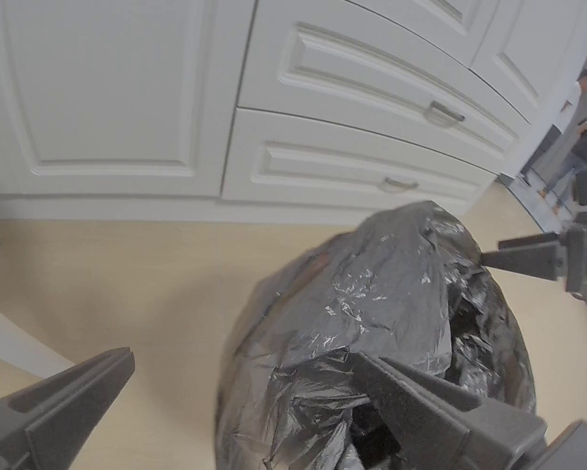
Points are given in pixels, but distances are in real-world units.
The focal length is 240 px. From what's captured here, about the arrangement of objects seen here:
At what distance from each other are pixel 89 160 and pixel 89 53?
0.572ft

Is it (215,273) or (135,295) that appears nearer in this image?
(135,295)

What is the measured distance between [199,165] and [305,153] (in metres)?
0.187

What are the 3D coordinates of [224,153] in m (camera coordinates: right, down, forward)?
(-0.111, -0.135, 0.380)

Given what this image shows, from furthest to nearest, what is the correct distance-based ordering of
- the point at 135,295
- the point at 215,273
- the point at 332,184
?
the point at 332,184
the point at 215,273
the point at 135,295

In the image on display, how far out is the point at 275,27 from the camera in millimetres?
254

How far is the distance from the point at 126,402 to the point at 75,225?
0.363 m

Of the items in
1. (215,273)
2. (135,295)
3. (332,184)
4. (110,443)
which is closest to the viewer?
(110,443)

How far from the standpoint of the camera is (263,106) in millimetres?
337

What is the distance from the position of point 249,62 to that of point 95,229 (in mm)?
422

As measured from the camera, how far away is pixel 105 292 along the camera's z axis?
0.328 metres

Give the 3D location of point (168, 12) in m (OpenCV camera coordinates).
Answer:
(-0.132, -0.266, 0.198)

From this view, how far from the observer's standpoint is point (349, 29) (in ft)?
0.911

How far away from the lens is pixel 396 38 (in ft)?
0.983

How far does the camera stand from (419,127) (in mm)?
445

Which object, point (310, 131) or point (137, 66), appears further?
point (310, 131)

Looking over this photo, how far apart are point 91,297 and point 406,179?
689 mm

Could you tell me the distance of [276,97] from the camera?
0.331 m

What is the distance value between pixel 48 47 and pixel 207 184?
0.331m

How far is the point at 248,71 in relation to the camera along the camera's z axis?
29.0 centimetres

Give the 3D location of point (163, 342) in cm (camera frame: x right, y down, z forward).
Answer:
(-19.4, 16.8, 32.0)

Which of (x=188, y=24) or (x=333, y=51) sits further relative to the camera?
(x=333, y=51)

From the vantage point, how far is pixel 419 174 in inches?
21.85
